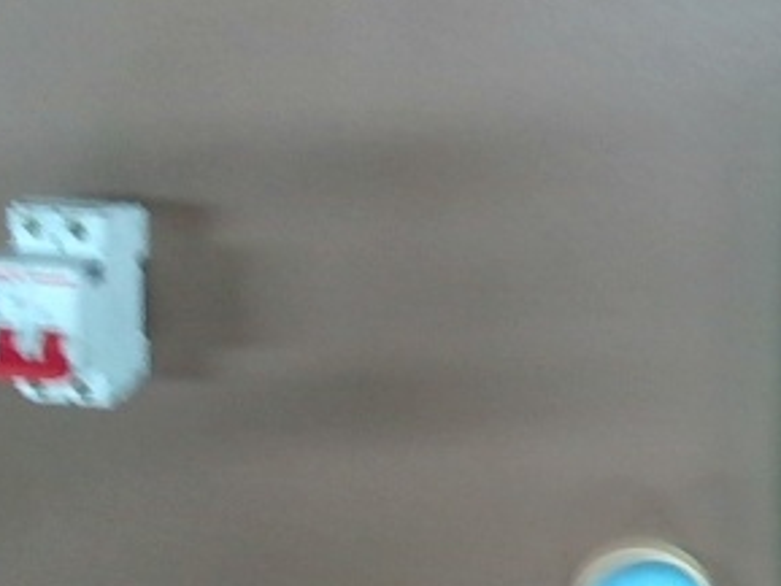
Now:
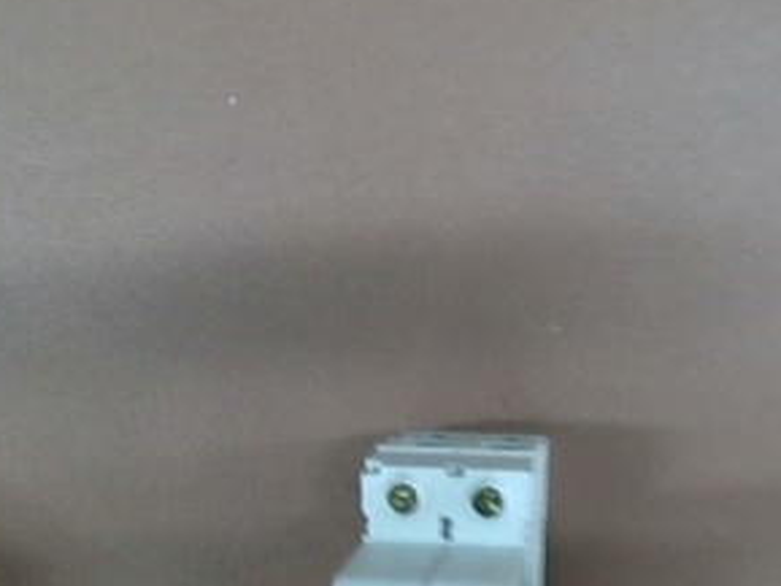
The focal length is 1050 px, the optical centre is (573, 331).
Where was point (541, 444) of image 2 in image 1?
[136, 210]
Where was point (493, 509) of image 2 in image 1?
[82, 235]
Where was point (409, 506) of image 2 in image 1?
[34, 228]
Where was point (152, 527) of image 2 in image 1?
out of view
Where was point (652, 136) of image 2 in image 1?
[201, 32]
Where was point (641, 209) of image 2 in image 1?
[196, 74]
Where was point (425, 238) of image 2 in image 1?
[71, 85]
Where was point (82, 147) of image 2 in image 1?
out of view
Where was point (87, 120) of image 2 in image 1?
out of view
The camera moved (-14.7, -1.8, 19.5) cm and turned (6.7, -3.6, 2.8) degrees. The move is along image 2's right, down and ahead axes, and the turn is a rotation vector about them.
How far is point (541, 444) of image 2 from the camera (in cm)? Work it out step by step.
Match in image 1: (136, 210)
Lens distortion: small
With the camera's turn undone = (136, 210) rotated by (-6.7, 3.6, -2.8) degrees = (211, 354)
Disparity in x = 211 - 541 = -330 px
Pixels from centre = 211 - 573 = -362 px
Depth = (focal length × move right - pixels from centre × move ahead) / disparity = (1050 × (-14.7) - (-362) × 19.5) / (-330) = (-15435 - (-7059)) / (-330) = -8376 / (-330) = 25.4 cm
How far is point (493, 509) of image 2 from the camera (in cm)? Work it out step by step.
Match in image 1: (82, 235)
Lens distortion: small
With the camera's turn undone = (82, 235) rotated by (-6.7, 3.6, -2.8) degrees = (160, 381)
Disparity in x = 160 - 493 = -333 px
Pixels from centre = 160 - 573 = -413 px
Depth = (focal length × move right - pixels from centre × move ahead) / disparity = (1050 × (-14.7) - (-413) × 19.5) / (-333) = (-15435 - (-8053.5)) / (-333) = -7381.5 / (-333) = 22.2 cm
